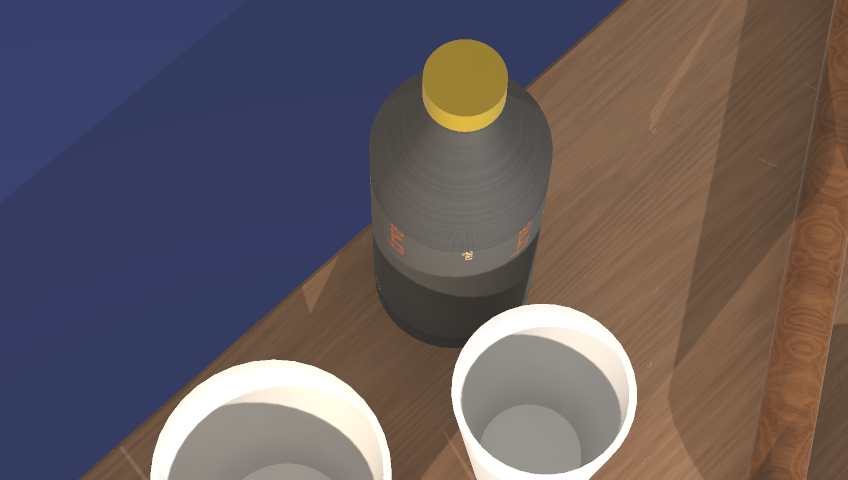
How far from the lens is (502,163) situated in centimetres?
72.2

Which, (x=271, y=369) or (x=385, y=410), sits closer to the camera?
(x=271, y=369)

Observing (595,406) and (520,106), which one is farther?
(595,406)

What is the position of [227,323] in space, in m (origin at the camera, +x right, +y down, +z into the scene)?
(-0.156, 0.066, 1.570)

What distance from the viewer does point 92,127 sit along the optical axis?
163.0cm

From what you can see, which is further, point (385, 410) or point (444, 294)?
point (385, 410)

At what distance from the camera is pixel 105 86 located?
1.643 metres

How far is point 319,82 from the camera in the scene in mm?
1646

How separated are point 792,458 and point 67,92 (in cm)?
95.5

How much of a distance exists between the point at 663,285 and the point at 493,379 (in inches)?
4.25

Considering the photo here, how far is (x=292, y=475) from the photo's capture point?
84.4 centimetres

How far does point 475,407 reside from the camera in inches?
32.08

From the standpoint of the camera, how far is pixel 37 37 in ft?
5.441

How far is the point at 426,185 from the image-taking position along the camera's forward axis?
0.726 meters

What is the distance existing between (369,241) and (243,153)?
75.0 centimetres

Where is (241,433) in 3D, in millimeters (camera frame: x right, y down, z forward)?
(-75, 79, 807)

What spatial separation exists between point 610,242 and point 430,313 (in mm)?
104
